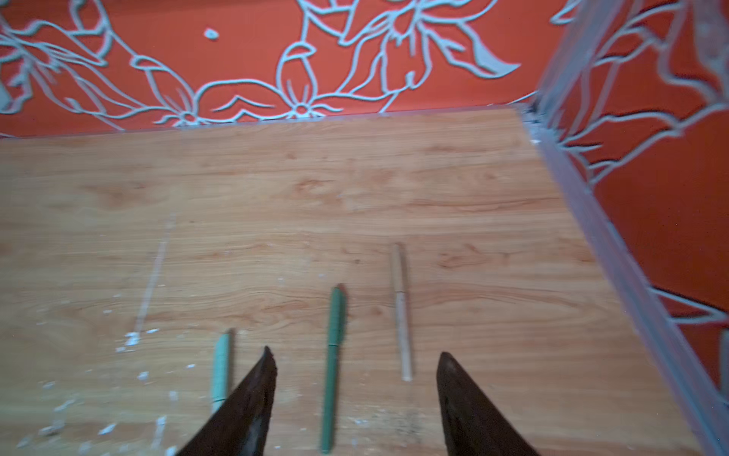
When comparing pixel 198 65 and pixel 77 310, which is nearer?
pixel 77 310

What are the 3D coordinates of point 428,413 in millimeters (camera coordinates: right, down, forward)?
(67, 166, 234)

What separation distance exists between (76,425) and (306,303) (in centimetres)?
24.3

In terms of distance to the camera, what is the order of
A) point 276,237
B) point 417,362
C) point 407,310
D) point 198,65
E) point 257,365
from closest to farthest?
1. point 257,365
2. point 417,362
3. point 407,310
4. point 276,237
5. point 198,65

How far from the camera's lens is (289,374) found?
0.260 meters

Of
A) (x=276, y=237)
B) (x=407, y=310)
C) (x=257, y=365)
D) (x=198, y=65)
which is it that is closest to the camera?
(x=257, y=365)

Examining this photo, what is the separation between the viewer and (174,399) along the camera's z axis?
25.5cm

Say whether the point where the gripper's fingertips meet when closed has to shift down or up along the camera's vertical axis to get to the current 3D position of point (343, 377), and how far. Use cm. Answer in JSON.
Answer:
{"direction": "down", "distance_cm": 9.6}

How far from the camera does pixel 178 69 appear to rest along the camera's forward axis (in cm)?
45.1

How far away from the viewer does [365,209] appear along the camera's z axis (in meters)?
0.364

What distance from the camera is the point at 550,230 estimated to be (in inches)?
12.80

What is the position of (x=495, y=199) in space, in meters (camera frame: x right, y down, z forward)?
(0.195, -0.028, 0.356)

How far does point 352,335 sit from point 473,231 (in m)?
0.195

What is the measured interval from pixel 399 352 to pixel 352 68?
1.386ft

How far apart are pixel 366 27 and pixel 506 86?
10.77 inches

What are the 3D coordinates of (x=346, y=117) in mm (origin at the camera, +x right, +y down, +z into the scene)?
(-19, -186, 490)

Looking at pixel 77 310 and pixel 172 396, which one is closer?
pixel 172 396

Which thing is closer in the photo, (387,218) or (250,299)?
(250,299)

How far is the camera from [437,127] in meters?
0.446

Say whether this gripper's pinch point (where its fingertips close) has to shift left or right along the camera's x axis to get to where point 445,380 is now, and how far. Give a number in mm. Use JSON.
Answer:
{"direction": "right", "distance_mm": 31}

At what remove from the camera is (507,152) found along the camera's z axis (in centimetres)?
40.3

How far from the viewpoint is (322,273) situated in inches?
12.44

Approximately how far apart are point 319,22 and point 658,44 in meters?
0.438

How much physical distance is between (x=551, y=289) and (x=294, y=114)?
49.7 cm

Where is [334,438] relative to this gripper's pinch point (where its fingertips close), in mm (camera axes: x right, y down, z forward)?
(-18, 133, 135)

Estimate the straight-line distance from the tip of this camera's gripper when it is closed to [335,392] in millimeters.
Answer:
185

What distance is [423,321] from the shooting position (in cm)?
27.8
